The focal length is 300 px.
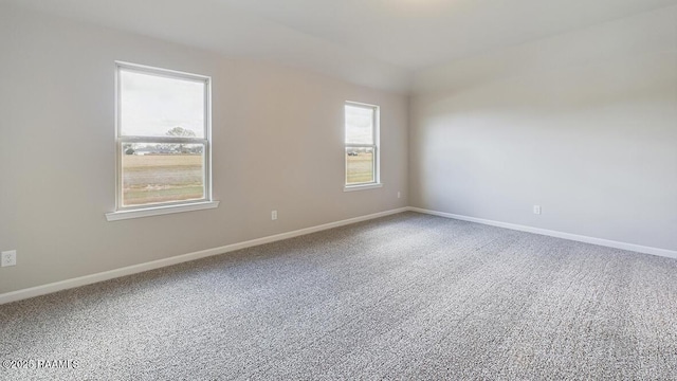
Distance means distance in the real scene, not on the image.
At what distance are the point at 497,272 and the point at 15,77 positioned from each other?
4.47 metres

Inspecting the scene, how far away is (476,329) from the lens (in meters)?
1.99

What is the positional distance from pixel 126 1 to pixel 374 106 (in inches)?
148

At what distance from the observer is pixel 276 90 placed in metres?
3.94

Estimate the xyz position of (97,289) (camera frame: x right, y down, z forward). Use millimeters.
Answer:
(-2081, 855, 2594)

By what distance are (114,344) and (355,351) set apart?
1.47m

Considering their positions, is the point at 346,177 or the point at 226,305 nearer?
the point at 226,305

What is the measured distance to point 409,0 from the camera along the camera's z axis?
2.84 meters

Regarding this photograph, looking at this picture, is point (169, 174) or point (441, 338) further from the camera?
point (169, 174)

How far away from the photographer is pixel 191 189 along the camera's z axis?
3.41 m

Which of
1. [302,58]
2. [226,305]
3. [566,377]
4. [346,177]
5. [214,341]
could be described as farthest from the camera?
[346,177]

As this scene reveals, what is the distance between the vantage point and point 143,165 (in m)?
3.05

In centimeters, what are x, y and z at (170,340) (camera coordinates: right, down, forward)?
(-105, 94, 188)

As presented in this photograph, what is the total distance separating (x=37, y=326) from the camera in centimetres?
201

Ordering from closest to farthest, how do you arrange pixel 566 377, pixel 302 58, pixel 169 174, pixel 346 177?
pixel 566 377 < pixel 169 174 < pixel 302 58 < pixel 346 177

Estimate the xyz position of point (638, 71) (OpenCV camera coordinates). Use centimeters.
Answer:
(352, -140, 352)

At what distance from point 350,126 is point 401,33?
1825 mm

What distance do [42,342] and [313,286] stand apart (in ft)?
5.89

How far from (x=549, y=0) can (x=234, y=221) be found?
4003mm

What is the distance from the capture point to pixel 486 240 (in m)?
4.04

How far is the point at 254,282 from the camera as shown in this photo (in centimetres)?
277

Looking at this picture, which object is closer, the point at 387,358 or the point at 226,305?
the point at 387,358

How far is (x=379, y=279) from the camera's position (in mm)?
2797
